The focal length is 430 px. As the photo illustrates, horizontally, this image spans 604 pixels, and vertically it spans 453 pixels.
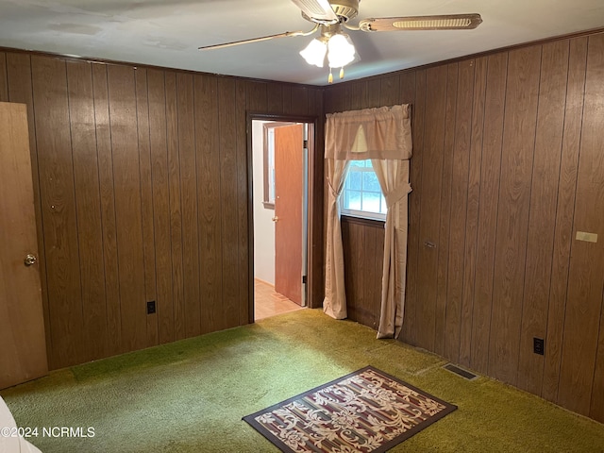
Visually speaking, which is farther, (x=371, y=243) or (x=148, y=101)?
(x=371, y=243)

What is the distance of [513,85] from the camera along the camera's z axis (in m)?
2.85

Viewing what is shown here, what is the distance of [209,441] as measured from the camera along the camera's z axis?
7.94ft

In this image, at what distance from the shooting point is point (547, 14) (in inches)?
86.0

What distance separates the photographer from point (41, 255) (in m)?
3.08

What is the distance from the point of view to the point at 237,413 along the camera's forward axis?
2.69m

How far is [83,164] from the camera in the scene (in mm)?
3186

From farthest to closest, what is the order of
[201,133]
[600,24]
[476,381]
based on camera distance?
[201,133] > [476,381] > [600,24]

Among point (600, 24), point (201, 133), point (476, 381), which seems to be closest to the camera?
point (600, 24)

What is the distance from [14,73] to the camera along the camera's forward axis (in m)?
2.87

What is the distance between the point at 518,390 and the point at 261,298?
2.82 m

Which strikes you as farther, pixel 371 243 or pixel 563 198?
pixel 371 243

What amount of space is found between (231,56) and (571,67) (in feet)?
7.07

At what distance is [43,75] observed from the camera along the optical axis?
298 centimetres

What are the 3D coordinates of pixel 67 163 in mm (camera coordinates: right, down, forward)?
(-1687, -451, 3123)

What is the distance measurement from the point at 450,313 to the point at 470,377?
0.49m

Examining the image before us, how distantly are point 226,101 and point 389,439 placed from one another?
9.46 ft

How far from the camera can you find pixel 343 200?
4324 millimetres

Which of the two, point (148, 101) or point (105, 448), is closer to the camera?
point (105, 448)

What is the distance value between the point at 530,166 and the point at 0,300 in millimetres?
3601

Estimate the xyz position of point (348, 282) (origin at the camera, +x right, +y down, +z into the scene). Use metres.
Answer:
(0.46, 0.56, 4.31)

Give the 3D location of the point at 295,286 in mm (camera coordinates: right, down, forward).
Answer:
(-68, 660, 4785)

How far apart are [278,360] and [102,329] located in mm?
1404
